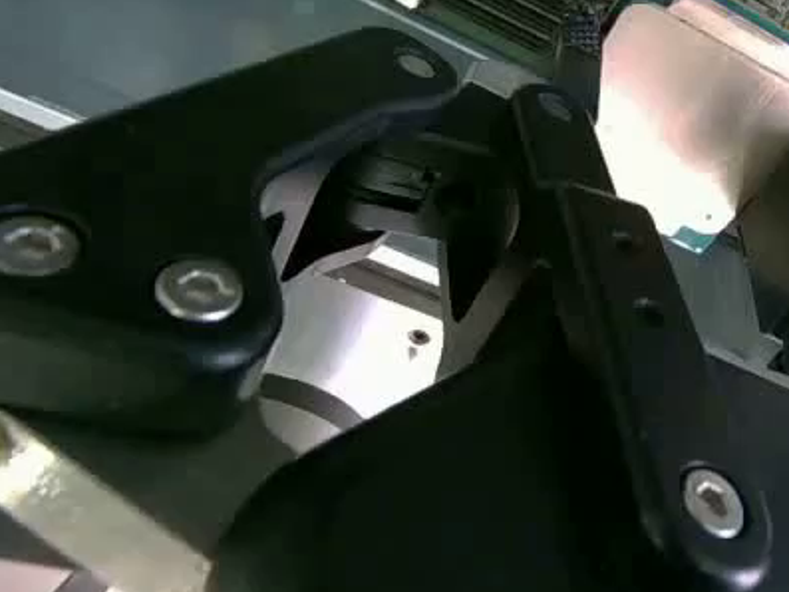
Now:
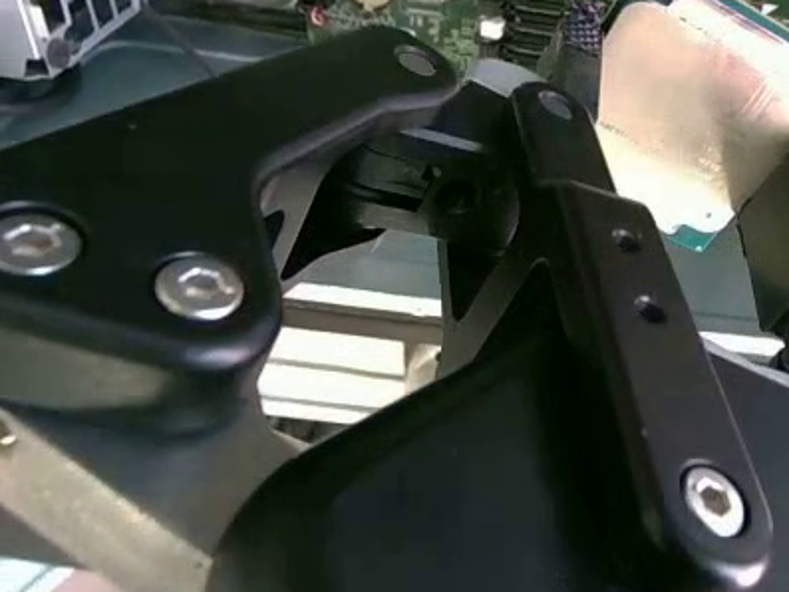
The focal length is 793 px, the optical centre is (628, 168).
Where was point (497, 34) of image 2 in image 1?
out of view
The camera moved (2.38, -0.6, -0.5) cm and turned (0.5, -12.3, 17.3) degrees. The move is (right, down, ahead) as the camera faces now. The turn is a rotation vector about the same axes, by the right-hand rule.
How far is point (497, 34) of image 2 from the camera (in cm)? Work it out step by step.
Match in image 1: out of view, so can't triangulate
Estimated depth ≈ 32.8 cm
